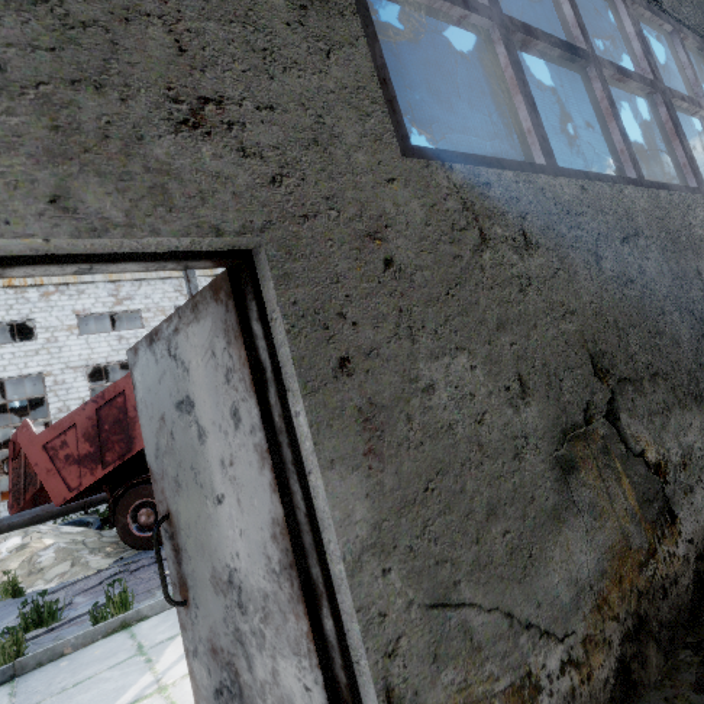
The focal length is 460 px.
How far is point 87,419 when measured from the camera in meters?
9.64

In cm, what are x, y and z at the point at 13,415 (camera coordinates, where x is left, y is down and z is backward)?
(2447, 447, -3479)

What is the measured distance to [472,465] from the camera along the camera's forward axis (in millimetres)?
1875

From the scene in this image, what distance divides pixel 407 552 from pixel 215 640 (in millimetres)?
1113

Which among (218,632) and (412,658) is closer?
(412,658)

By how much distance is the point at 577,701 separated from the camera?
186 centimetres

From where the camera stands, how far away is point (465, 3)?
9.37ft

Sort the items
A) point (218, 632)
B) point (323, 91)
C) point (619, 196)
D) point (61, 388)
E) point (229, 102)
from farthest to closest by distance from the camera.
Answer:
1. point (61, 388)
2. point (619, 196)
3. point (218, 632)
4. point (323, 91)
5. point (229, 102)

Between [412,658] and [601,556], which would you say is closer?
[412,658]

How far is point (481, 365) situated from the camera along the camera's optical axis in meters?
2.05

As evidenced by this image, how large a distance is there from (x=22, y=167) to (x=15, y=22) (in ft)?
1.57

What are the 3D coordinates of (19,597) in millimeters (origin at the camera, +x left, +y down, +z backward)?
(5731, 4222, -8427)

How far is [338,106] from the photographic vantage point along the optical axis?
6.47 feet

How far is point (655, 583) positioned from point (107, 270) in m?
2.82

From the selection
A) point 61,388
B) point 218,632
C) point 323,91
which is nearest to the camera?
point 323,91

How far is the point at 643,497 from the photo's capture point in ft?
8.04

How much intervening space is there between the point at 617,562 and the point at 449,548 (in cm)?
106

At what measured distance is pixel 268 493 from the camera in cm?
169

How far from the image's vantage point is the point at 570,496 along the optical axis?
214 centimetres

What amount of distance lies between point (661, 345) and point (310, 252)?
2567 millimetres

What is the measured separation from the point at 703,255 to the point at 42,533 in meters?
12.7

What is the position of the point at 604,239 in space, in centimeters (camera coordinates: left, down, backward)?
(-166, -74, -295)

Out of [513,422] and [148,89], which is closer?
[148,89]
